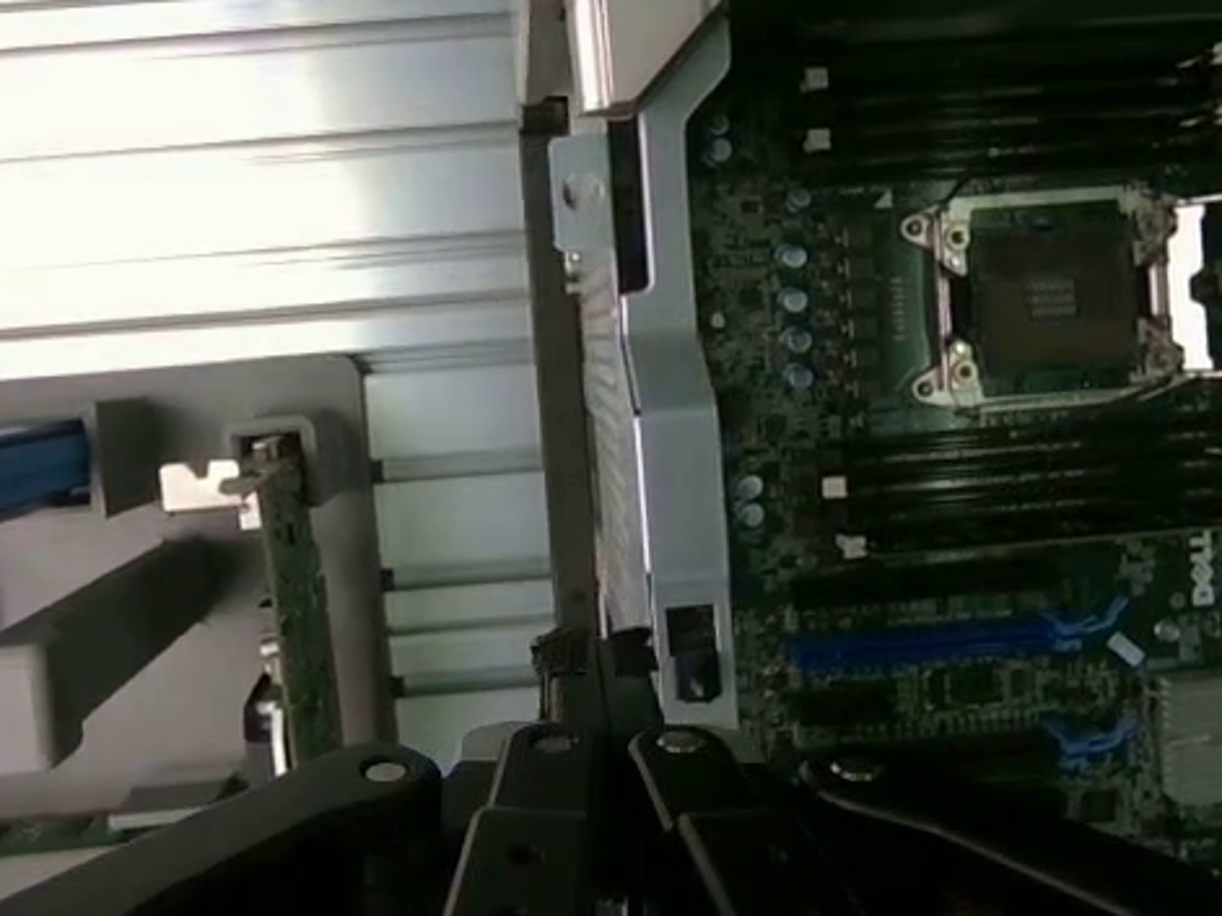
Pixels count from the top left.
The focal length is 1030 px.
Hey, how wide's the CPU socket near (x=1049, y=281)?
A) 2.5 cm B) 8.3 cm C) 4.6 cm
B

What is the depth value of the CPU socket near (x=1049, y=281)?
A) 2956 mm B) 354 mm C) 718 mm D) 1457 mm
B

